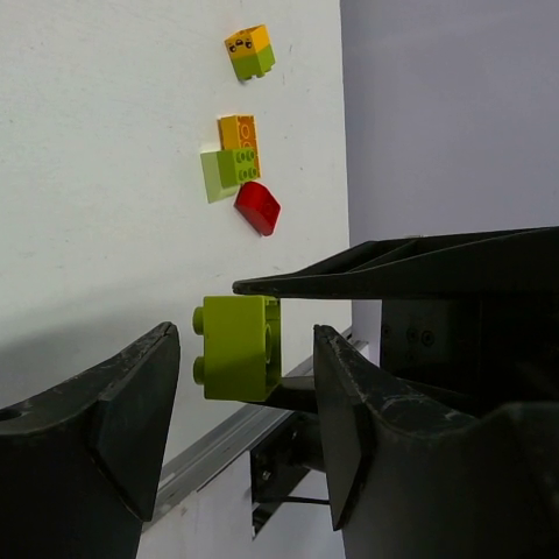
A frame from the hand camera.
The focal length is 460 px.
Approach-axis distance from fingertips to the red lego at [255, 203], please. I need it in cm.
About 28.8 cm
